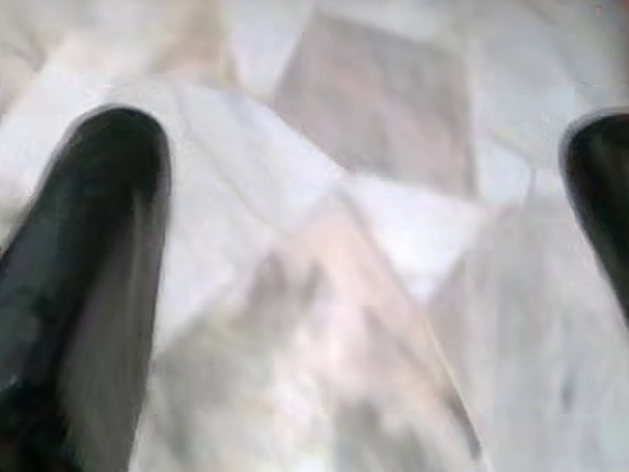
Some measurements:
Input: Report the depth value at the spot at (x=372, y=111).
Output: 92.5 cm.
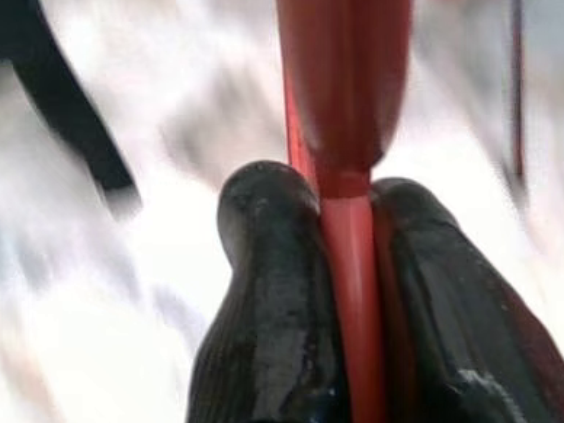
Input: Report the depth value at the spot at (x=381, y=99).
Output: 7.0 cm.
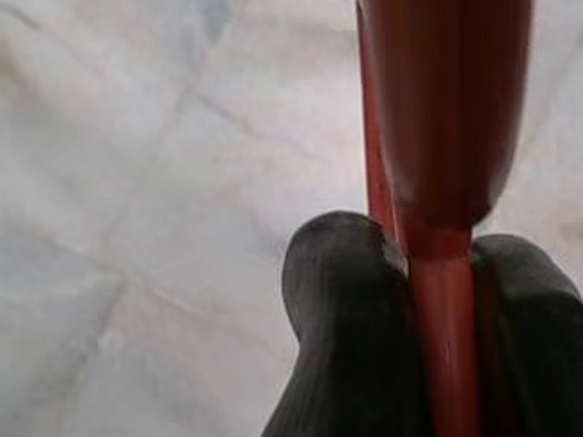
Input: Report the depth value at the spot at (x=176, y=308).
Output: 67.4 cm.
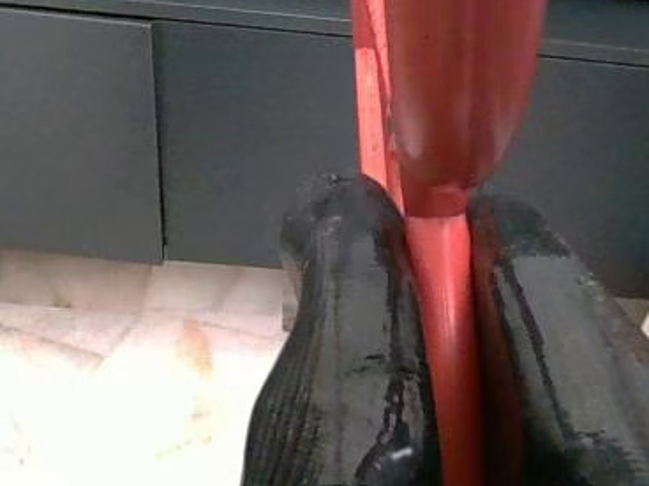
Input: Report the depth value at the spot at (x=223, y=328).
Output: 116.2 cm.
